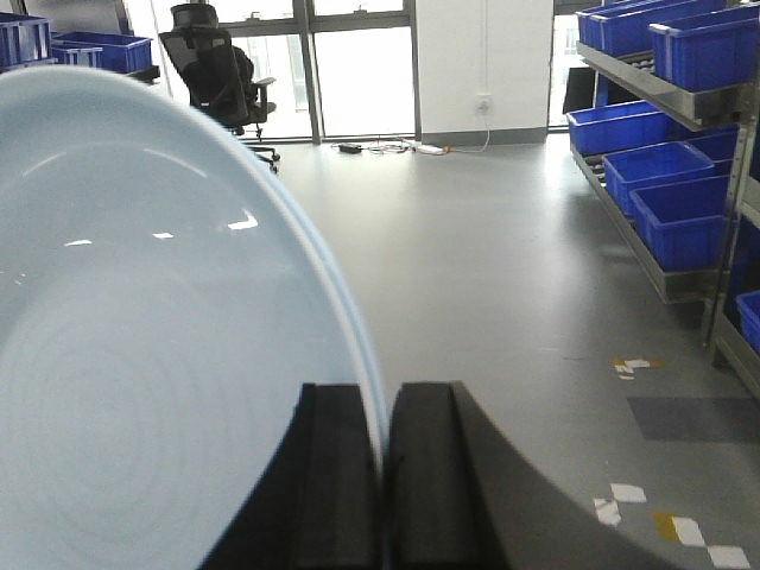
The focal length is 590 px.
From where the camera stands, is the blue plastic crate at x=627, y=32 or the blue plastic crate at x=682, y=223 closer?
blue plastic crate at x=682, y=223
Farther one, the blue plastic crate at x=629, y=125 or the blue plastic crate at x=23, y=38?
blue plastic crate at x=629, y=125
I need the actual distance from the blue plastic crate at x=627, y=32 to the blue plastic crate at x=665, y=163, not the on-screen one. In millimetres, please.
567
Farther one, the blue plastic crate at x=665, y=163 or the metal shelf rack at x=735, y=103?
blue plastic crate
